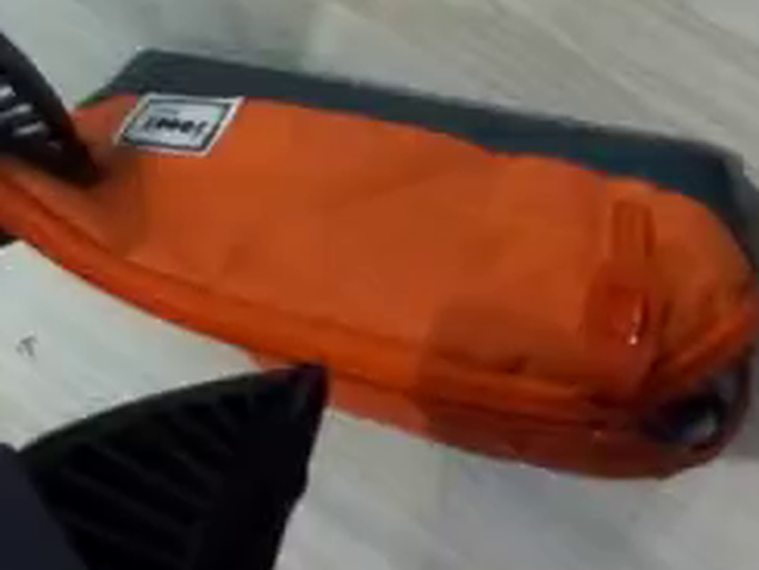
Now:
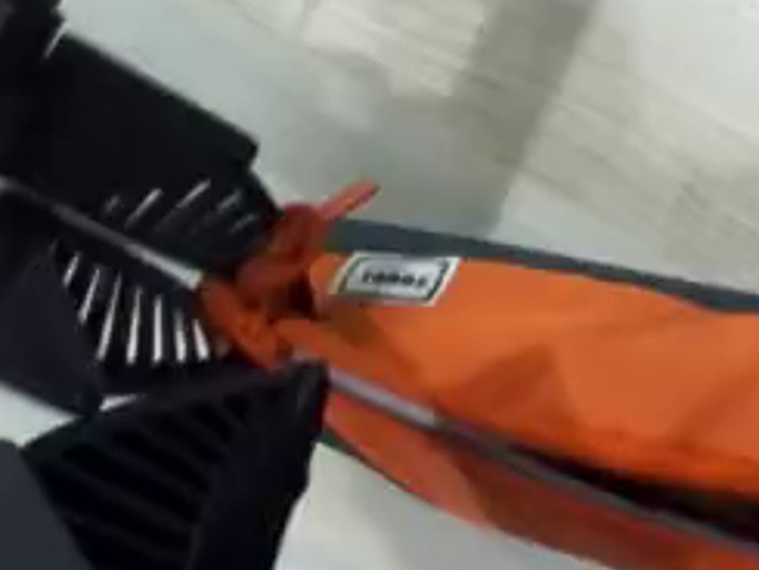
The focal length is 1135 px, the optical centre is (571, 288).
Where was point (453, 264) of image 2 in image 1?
[234, 107]
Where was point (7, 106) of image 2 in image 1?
out of view
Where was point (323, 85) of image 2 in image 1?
out of view
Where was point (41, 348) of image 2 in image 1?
out of view
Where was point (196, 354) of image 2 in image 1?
out of view
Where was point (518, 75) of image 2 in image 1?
out of view
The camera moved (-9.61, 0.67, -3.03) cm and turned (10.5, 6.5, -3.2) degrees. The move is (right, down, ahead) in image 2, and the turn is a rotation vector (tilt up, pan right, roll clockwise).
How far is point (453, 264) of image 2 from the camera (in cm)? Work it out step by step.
Same point in image 1: (234, 107)
Lens distortion: small
Without the rotation = (234, 107) rotated by (-10.5, -6.5, 3.2) degrees = (99, 291)
Disparity in x = 99 − 453 = -354 px
Pixels from centre = 99 − 571 = -472 px
Depth = (focal length × move right − pixels from centre × move ahead) / disparity = (1135 × (-9.61) − (-472) × (-3.03)) / (-354) = (-10907.35 − 1430.16) / (-354) = -12337.51 / (-354) = 34.9 cm
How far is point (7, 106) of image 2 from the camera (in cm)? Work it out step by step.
Same point in image 1: out of view, so can't triangulate
Depth by eye ≈ 25.7 cm
